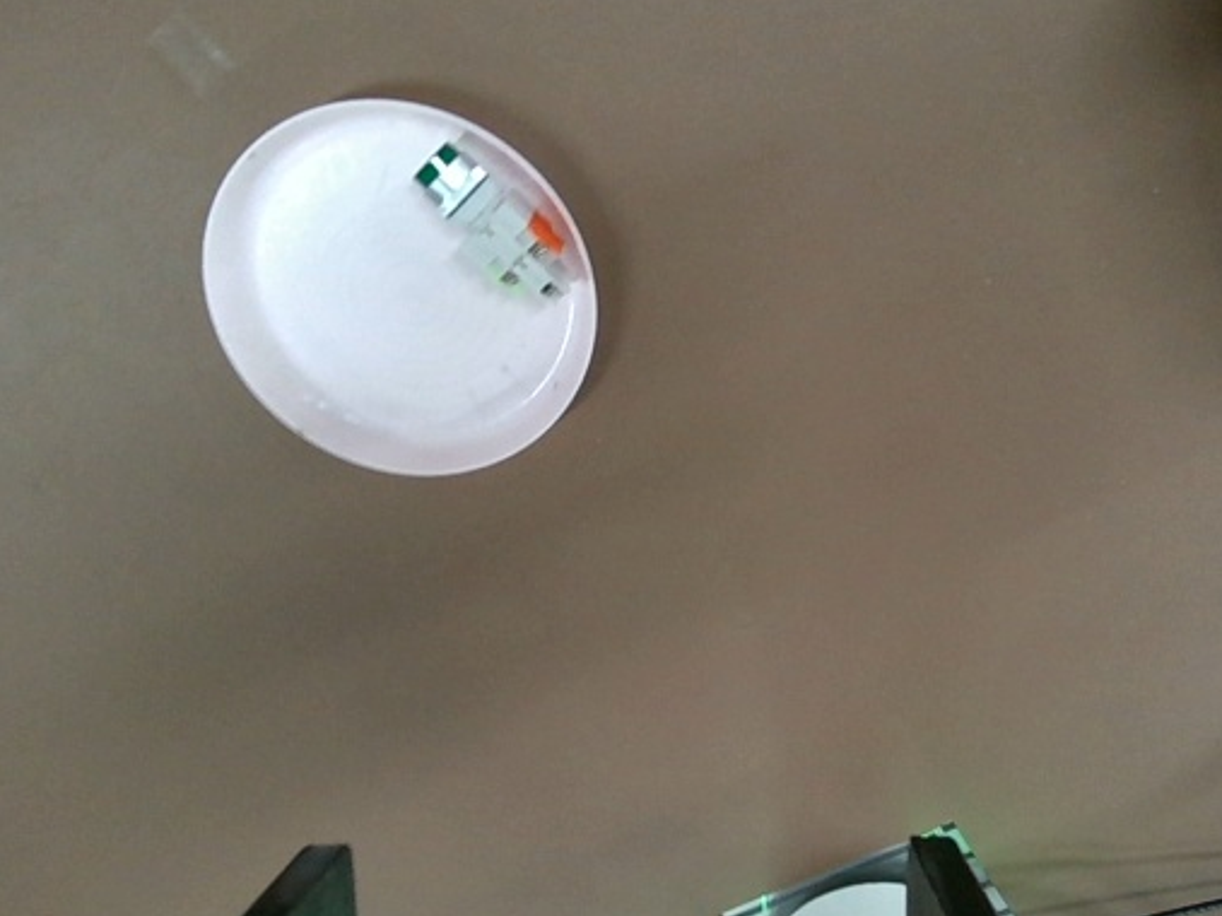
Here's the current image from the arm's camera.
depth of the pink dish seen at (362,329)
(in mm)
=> 469
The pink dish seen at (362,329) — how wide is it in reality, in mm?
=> 187
